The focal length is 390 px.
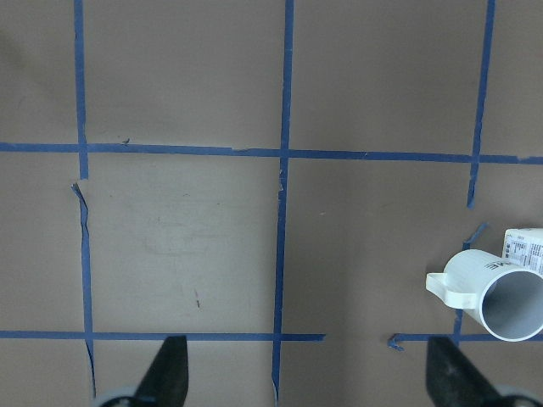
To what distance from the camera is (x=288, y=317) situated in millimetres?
513

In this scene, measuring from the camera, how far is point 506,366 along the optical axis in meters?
0.54

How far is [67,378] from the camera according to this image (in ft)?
1.68

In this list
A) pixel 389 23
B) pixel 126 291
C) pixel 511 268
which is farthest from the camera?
pixel 126 291

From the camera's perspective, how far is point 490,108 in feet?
1.60

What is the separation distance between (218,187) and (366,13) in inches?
10.69

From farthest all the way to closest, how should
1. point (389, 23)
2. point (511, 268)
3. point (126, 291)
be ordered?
point (126, 291), point (389, 23), point (511, 268)

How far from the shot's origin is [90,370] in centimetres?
51.1

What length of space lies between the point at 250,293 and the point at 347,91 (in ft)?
0.92

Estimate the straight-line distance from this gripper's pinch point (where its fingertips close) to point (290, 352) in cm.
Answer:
38.5

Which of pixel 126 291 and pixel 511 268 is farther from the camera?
pixel 126 291

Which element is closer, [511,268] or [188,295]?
[511,268]

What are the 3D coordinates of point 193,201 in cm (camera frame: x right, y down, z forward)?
(-9.9, -0.5, 48.6)

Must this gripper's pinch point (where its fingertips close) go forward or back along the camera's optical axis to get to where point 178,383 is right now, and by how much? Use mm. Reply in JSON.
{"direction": "back", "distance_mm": 28}

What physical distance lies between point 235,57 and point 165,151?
0.14 meters

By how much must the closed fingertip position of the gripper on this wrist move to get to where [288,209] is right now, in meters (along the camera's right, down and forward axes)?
(0.007, -0.053, 0.333)

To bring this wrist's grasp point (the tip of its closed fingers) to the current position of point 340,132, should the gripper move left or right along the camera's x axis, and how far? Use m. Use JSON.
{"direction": "right", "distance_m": 0.070}

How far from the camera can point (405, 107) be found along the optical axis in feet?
1.58

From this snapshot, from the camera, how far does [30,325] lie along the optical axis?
0.50m

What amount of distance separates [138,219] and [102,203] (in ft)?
0.15

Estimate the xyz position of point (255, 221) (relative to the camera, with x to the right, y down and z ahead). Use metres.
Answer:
(-0.023, 0.021, 0.494)

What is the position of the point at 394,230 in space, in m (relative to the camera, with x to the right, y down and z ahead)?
(0.154, 0.032, 0.504)

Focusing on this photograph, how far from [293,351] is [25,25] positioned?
1.676 feet

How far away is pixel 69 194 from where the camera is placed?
1.567 feet

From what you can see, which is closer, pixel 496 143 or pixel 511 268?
pixel 511 268

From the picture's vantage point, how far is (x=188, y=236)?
0.49 m

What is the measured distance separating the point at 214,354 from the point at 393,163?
337 mm
